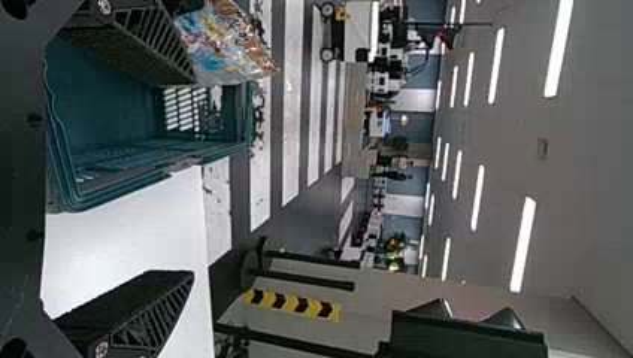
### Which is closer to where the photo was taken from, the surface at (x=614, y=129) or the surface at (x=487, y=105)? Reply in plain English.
The surface at (x=614, y=129) is nearer.

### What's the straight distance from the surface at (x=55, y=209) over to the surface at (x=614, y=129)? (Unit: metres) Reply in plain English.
About 3.30 m.

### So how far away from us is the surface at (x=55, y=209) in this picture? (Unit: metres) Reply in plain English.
Roughly 0.22 m.

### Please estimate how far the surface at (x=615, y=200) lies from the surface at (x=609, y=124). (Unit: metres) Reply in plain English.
I'd say 0.60 m.

